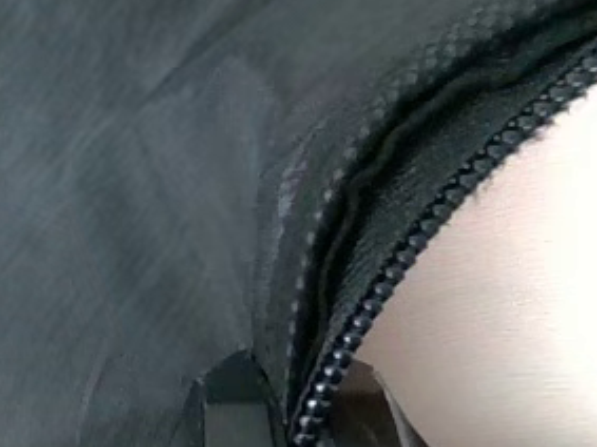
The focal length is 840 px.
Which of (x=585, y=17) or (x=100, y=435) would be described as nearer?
(x=585, y=17)

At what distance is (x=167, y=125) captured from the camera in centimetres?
12.3

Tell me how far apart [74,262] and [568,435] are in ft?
0.249

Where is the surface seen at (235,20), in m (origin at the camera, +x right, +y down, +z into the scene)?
(-0.010, -0.030, 0.128)

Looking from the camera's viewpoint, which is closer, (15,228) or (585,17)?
(585,17)

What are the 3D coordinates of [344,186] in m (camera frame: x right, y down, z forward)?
(0.004, -0.003, 0.078)

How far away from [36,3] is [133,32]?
0.018m

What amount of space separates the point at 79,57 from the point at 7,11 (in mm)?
16

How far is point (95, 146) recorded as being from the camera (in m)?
0.123

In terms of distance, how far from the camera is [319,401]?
0.238 ft

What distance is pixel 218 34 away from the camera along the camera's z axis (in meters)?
0.127

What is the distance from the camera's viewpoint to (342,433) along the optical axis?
2.84 inches

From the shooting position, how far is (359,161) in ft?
0.254

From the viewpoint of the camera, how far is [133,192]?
0.390 ft

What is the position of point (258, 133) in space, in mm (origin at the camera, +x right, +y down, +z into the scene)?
(-6, -12, 117)

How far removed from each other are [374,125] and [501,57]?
0.039ft

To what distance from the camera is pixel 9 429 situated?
10.6cm

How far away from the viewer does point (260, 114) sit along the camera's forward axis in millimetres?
118

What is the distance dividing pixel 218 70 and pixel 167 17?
0.014 meters

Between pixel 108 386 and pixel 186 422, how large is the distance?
3.8cm
